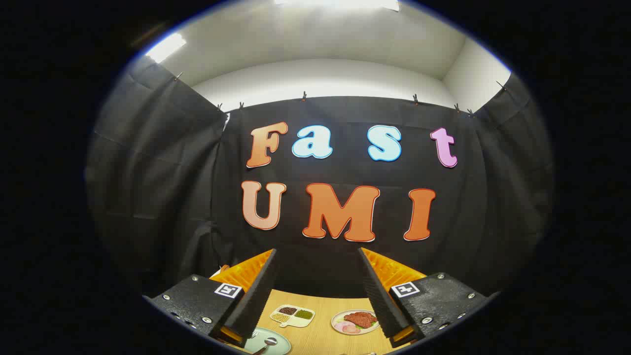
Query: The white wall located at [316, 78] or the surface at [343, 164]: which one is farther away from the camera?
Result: Of the white wall located at [316, 78] and the surface at [343, 164], the more remote from the camera is the white wall located at [316, 78].
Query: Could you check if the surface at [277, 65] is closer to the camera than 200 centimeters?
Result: Yes
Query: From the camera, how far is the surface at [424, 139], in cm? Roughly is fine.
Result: The range from the camera to the surface at [424, 139] is 74 centimeters.
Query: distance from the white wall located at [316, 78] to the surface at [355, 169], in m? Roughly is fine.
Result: The vector from the white wall located at [316, 78] to the surface at [355, 169] has a length of 0.96 meters.
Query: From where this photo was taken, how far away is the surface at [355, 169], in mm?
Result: The surface at [355, 169] is at a depth of 800 millimeters.
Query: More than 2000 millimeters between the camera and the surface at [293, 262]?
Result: No
